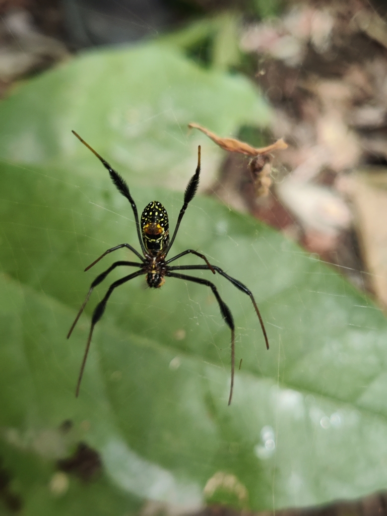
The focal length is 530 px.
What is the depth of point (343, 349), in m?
0.141
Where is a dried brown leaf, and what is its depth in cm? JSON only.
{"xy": [239, 144], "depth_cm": 13.1}
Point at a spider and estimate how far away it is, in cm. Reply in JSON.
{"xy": [157, 260], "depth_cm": 15.6}
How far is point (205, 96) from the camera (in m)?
0.193
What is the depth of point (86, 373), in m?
0.146
